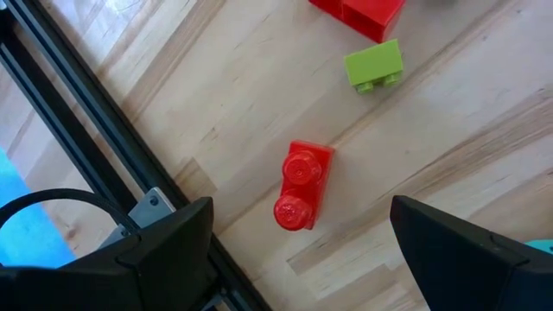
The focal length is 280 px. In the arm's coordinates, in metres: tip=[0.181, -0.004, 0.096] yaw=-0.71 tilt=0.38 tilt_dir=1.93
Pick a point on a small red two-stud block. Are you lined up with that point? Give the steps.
Small red two-stud block: at (301, 187)
Going straight down, the gripper lands at: (341, 158)
Offset right in the picture ≈ -0.024 m
Offset up in the picture ≈ -0.017 m
Picture right, in the arm's axes = (cos(yaw), sin(yaw)) = (cos(-0.71), sin(-0.71)) = (0.758, -0.652)
Picture up, in the arm's axes = (-sin(yaw), cos(yaw)) = (0.652, 0.758)
Move = offset right · picture right + offset up · picture up = -0.024 · (0.758, -0.652) + (-0.017) · (0.652, 0.758) = (-0.029, 0.003) m
New position = tip + move = (0.181, -0.004) + (-0.029, 0.003) = (0.152, -0.001) m
Length of the move = √((-0.029)² + 0.003²) = 0.029 m
Lined up (within 0.02 m)? 0.029 ≥ 0.02, so no
